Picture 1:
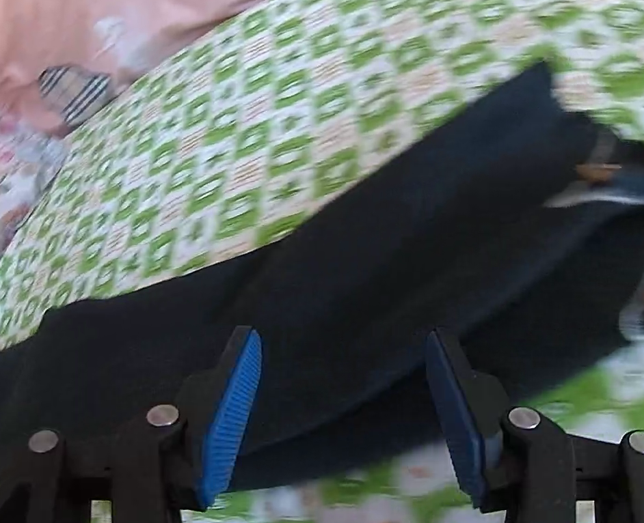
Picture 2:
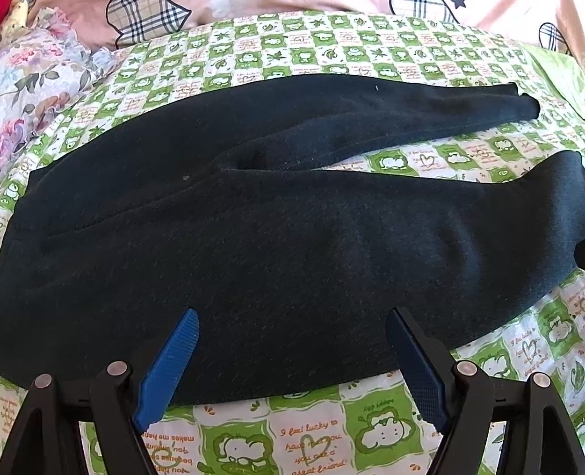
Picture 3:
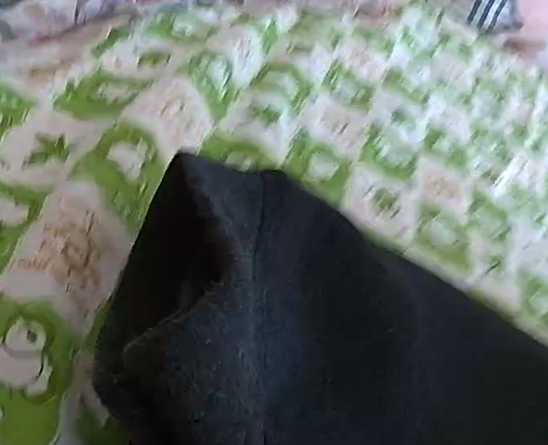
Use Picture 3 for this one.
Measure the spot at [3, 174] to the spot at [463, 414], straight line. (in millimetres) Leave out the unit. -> 196
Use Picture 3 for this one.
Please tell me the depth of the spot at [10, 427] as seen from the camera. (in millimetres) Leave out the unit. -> 118
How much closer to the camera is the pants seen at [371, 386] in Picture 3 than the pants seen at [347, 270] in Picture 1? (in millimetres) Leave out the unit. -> 43
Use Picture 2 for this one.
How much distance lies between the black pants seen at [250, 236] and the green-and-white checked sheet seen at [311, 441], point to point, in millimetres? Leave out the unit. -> 133
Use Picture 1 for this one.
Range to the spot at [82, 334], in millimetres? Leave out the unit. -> 296
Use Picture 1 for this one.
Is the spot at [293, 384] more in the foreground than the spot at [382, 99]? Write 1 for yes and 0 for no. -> 1
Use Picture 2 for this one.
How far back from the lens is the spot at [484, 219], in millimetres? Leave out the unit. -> 200
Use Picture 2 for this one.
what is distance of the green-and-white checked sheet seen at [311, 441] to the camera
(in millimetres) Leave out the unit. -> 126
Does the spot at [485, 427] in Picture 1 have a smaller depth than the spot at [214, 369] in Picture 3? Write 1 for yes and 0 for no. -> 1
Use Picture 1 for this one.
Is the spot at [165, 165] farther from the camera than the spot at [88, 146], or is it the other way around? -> spot at [88, 146]
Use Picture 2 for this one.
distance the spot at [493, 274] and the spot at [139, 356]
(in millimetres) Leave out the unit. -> 216
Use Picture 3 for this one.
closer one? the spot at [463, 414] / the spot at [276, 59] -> spot at [463, 414]
